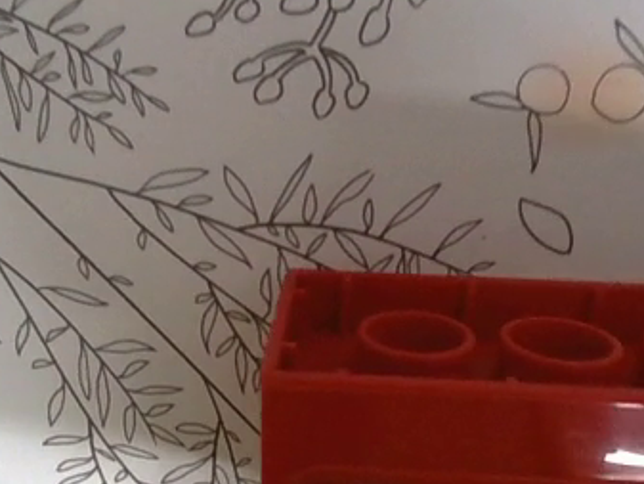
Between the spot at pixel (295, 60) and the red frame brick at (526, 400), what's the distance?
5 centimeters.
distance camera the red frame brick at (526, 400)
7 centimeters.
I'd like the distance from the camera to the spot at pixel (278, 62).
9 centimeters.
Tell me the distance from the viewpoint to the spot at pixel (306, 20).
9 centimeters.
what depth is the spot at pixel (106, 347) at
10 centimeters.
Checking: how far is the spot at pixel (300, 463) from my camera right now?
7 centimeters.
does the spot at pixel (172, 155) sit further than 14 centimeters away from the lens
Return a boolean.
False
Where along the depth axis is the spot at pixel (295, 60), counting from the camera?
9 centimeters.
